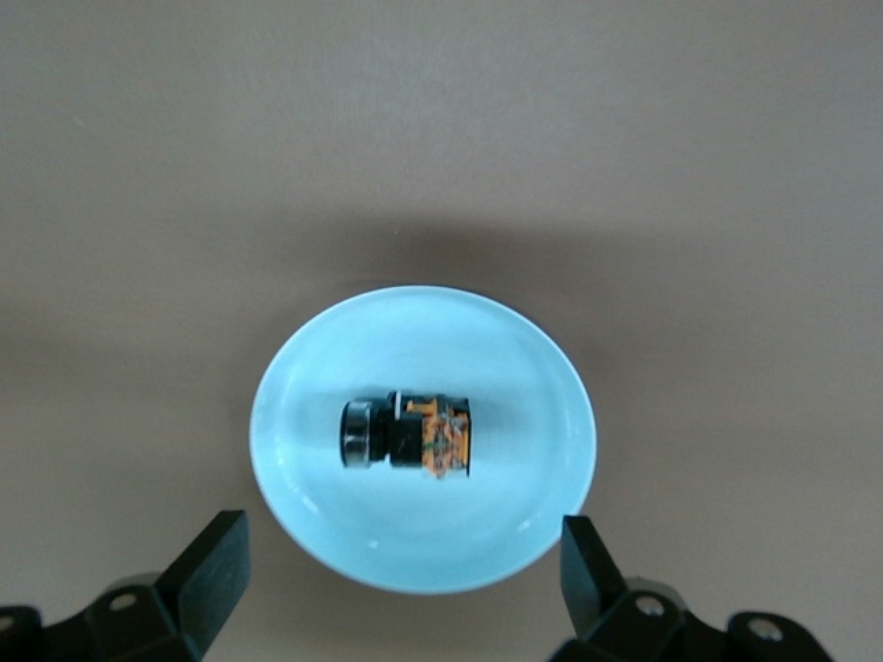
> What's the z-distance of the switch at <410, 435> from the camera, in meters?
~0.27 meters
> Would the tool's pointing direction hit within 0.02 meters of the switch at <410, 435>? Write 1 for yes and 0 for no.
1
